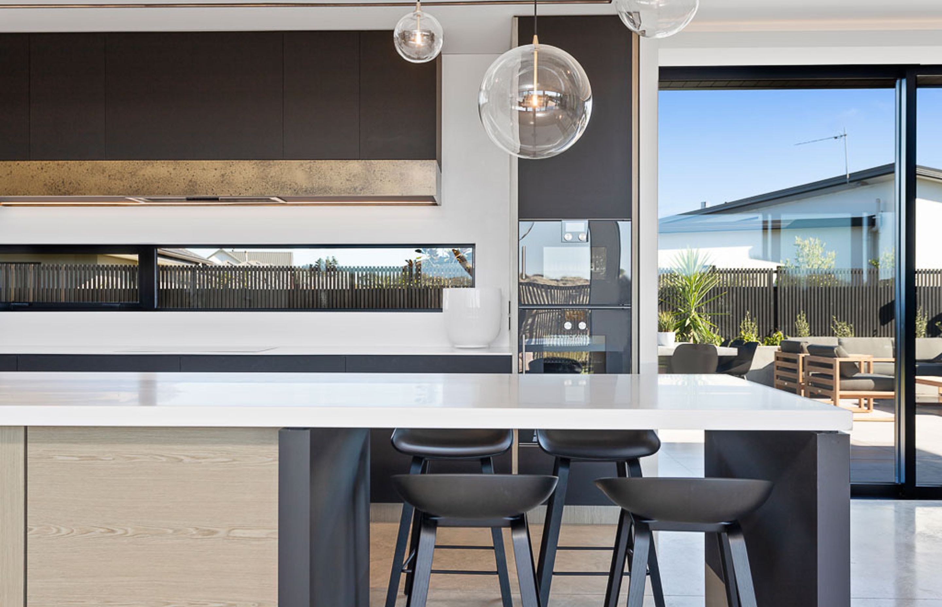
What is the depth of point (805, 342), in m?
4.086
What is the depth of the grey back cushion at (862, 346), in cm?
402.0
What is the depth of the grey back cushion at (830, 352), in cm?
405.9
